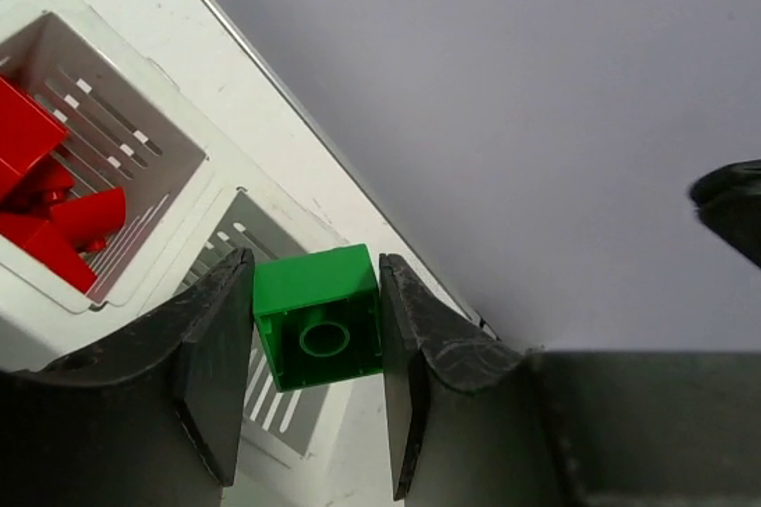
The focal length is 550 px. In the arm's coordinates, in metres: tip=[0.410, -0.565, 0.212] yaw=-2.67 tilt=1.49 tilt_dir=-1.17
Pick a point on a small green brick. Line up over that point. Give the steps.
Small green brick: at (315, 301)
Where the gripper would land: (318, 264)
Offset right in the picture ~ -0.006 m
Offset up in the picture ~ -0.015 m
Picture right, in the arm's axes = (cos(yaw), sin(yaw)) = (cos(-2.67), sin(-2.67)) = (-0.891, -0.454)
Picture up, in the arm's axes = (-sin(yaw), cos(yaw)) = (0.454, -0.891)
Move = offset right * picture right + offset up * picture up = -0.006 * (-0.891, -0.454) + (-0.015) * (0.454, -0.891) = (-0.001, 0.016) m
New position = tip + move = (0.410, -0.565) + (-0.001, 0.016) = (0.409, -0.549) m
Length of the move = sqrt((-0.001)**2 + 0.016**2) = 0.016 m
Lined up to begin with (within 0.02 m)? 0.016 < 0.02, so yes
